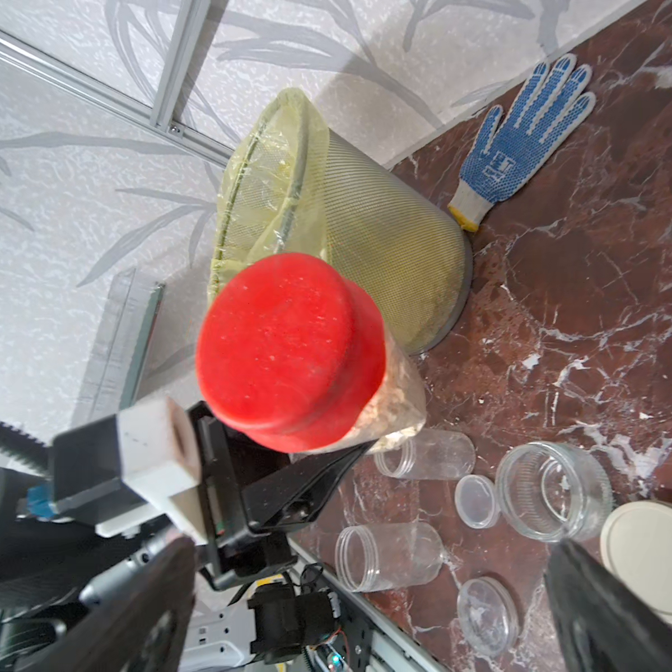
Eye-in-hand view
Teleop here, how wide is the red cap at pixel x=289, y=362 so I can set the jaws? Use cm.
6.9
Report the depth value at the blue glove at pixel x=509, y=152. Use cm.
50.8
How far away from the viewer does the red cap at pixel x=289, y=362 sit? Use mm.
130
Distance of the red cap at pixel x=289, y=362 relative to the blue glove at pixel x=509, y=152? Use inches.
19.6
